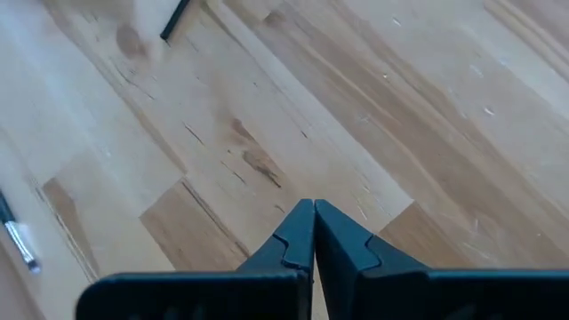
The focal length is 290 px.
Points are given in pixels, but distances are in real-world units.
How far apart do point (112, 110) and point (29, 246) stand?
10.4 cm

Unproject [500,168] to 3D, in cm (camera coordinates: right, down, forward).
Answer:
(11.0, 0.4, 14.9)

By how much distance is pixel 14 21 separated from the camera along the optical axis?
215mm

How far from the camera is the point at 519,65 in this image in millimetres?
155

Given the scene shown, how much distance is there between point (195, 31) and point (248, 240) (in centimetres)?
13.9

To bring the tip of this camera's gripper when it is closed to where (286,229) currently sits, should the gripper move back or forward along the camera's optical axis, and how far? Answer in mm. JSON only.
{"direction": "back", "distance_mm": 31}

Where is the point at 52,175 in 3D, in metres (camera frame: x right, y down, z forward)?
(-0.160, 0.010, 0.192)

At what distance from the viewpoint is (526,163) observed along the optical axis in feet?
0.48

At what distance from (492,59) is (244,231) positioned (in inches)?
6.67

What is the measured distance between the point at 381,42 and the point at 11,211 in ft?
0.87

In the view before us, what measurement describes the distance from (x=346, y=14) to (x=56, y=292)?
0.25 metres

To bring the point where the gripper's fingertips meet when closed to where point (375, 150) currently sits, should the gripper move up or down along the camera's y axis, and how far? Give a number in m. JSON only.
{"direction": "up", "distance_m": 0.025}

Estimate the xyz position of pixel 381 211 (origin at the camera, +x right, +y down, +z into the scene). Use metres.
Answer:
(0.050, 0.027, 0.156)

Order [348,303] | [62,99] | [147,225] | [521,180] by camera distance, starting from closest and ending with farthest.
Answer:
[348,303] < [521,180] < [147,225] < [62,99]

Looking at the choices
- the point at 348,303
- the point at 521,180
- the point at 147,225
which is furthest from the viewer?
the point at 147,225

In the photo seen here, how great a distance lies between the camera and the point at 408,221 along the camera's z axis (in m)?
0.15

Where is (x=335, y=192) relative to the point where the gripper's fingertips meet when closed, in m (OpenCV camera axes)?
(0.015, -0.001, 0.052)

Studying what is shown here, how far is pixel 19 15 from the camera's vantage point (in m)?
0.21

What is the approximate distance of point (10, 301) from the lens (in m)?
0.18

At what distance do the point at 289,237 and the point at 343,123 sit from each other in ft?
0.35

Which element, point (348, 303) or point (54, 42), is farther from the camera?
point (54, 42)

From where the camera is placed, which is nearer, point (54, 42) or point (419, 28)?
point (419, 28)

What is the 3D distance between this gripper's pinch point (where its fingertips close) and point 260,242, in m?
0.07

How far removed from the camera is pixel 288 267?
6.0cm

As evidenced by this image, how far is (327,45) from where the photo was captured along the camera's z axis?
6.85 inches

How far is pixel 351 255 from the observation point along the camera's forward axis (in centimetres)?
6.5

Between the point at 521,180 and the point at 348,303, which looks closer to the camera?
the point at 348,303
